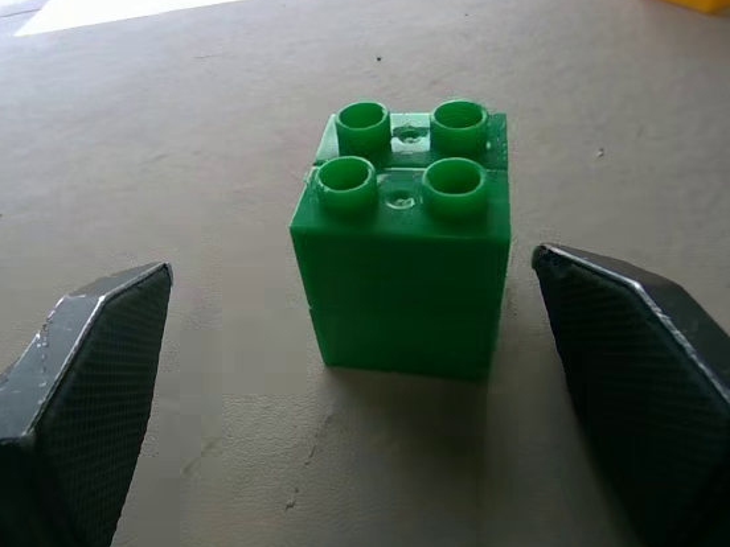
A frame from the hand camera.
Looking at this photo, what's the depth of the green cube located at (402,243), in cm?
The depth is 7.5 cm.

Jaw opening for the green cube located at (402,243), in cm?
Around 3.1 cm across.

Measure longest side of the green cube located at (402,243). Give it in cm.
Around 4.7 cm, longest side.

